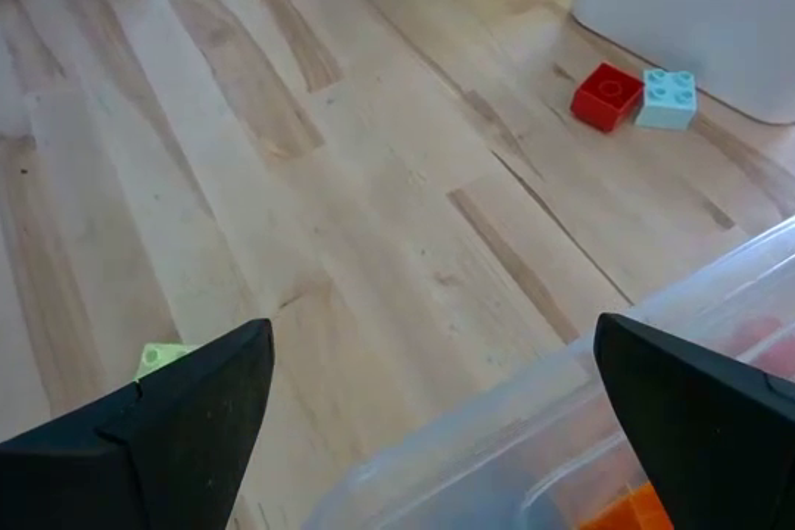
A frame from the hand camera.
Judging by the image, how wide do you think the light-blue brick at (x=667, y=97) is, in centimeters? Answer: 3.2 centimeters.
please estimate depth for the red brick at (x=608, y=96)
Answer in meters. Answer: 0.302 meters.
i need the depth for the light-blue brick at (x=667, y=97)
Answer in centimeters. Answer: 30.1 centimeters.
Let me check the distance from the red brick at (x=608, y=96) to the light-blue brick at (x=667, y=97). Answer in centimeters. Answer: 3.7 centimeters.
